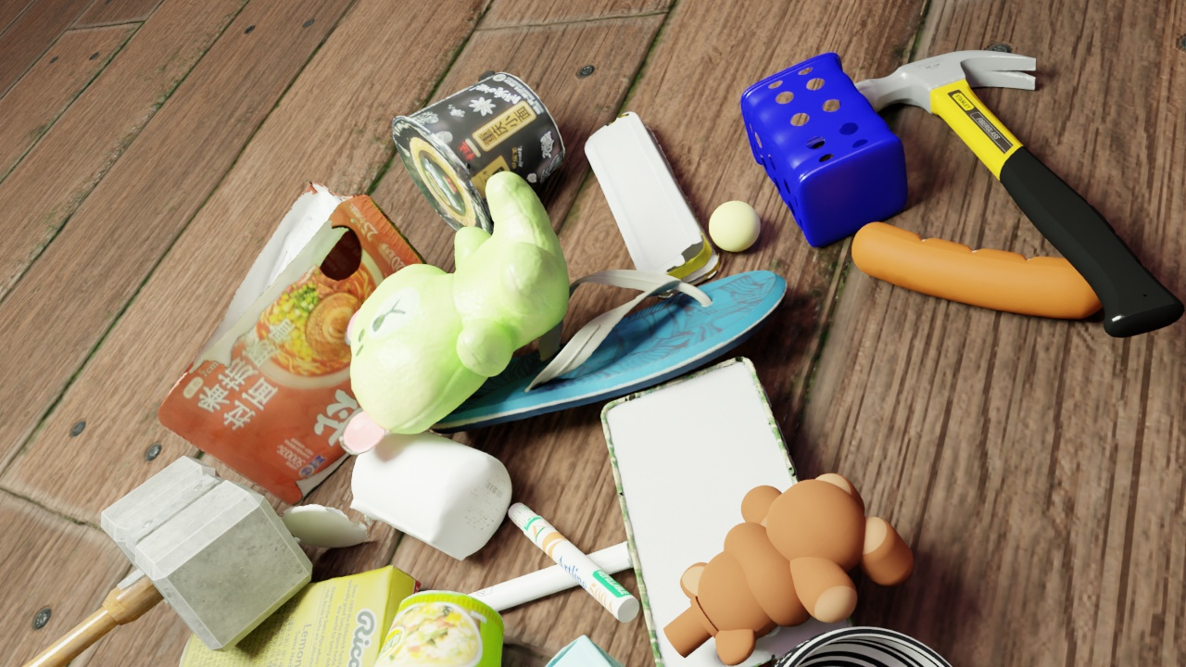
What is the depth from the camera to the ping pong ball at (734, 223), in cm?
67.3
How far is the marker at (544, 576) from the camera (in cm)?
57.2
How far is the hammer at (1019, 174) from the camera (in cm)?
58.2
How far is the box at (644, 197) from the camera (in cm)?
73.8
